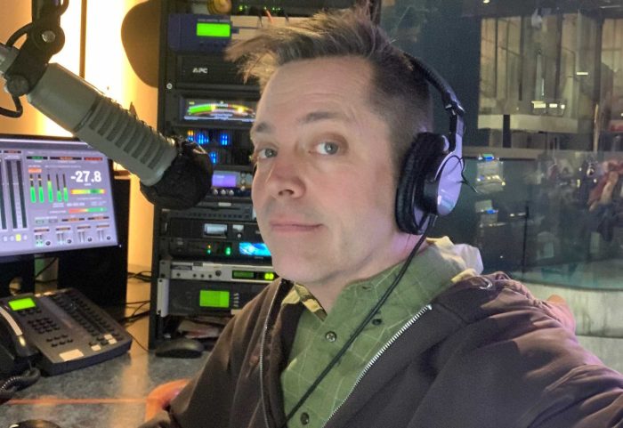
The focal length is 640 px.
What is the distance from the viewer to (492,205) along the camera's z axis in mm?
2186

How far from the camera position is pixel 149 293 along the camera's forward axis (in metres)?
1.91

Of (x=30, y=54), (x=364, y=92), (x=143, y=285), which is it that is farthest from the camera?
(x=143, y=285)

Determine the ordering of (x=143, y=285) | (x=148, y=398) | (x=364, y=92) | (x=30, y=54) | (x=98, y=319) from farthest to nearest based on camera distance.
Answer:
1. (x=143, y=285)
2. (x=98, y=319)
3. (x=148, y=398)
4. (x=364, y=92)
5. (x=30, y=54)

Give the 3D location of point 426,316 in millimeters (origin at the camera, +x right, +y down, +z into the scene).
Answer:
(127, 113, 710)

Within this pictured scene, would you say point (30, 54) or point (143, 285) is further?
point (143, 285)

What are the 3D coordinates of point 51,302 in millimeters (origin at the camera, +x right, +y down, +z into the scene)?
(-575, 197, 1421)

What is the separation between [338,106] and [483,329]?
1.07ft

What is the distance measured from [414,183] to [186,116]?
2.74ft

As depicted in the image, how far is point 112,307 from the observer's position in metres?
1.76

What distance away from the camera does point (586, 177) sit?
2.08 metres

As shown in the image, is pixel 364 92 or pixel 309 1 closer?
pixel 364 92

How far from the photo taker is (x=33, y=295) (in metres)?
1.42

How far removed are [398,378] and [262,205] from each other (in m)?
0.29

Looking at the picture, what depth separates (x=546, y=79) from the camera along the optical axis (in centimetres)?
209

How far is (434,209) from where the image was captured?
0.77 meters

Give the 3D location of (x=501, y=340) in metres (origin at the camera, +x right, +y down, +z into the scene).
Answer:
(0.20, 0.13, 0.66)

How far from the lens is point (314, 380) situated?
813 mm

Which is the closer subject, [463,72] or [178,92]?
[178,92]

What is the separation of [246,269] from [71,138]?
0.58 metres

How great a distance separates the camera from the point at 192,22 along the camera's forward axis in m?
1.43

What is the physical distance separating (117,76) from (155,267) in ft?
2.91

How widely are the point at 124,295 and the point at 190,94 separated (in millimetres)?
650
